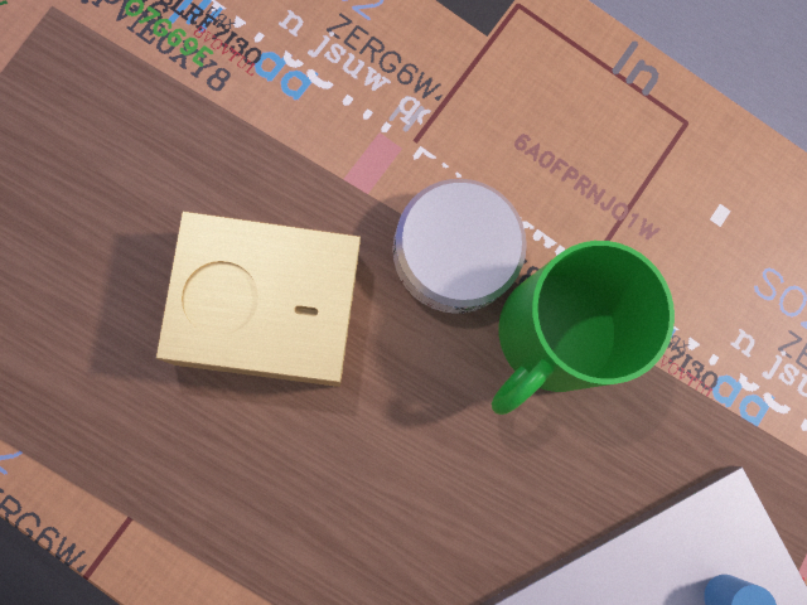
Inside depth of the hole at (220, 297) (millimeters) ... 4
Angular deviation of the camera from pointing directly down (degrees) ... 10
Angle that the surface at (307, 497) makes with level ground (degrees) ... 0
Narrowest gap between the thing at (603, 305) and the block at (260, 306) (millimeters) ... 92
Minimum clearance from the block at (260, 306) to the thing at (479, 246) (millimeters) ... 23
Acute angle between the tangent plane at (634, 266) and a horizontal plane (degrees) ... 90
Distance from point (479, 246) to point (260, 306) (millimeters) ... 143
